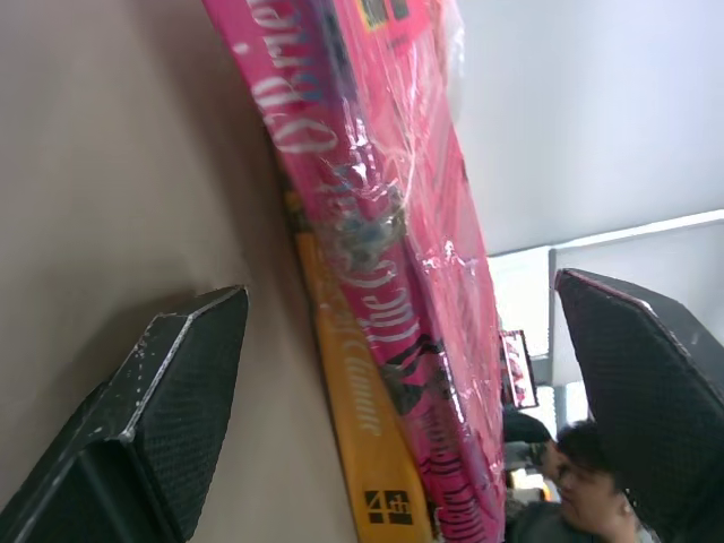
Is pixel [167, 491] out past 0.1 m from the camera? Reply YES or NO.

NO

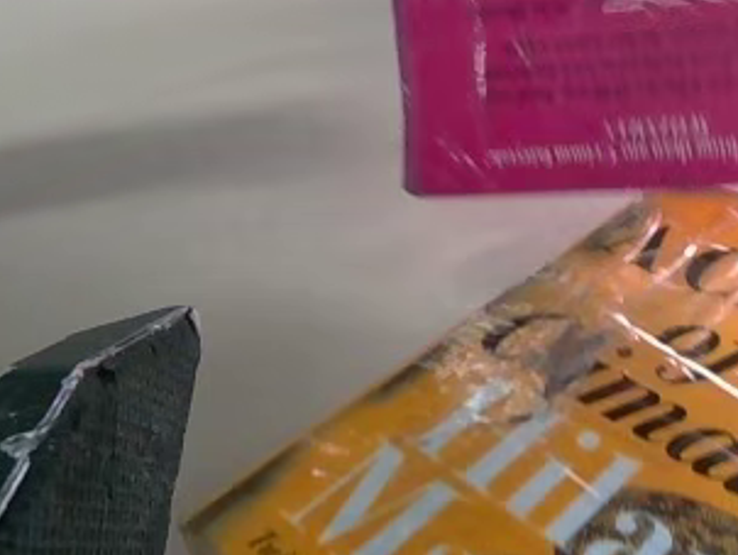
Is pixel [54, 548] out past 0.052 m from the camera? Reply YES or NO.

YES

